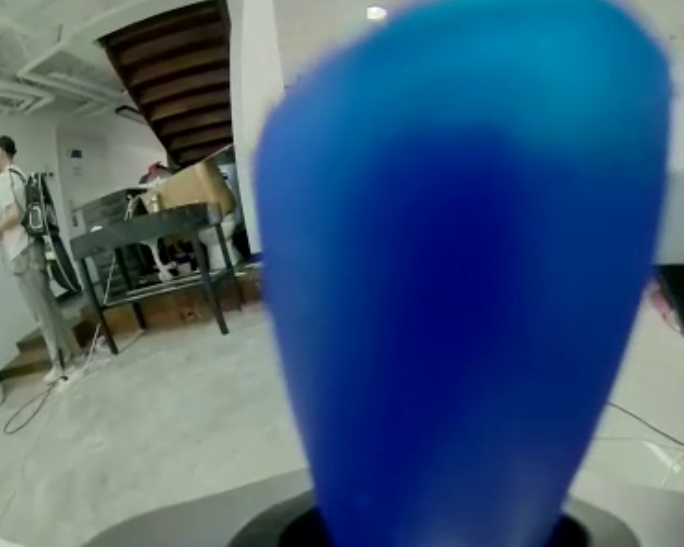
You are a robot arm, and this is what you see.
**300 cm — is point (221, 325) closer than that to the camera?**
yes

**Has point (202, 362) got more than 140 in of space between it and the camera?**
no

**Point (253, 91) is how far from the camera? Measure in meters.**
roughly 2.424 m

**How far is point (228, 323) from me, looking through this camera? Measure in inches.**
roughly 83.2 in

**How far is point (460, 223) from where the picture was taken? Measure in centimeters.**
roughly 9.4 cm

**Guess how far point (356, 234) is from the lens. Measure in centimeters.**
roughly 10.5 cm

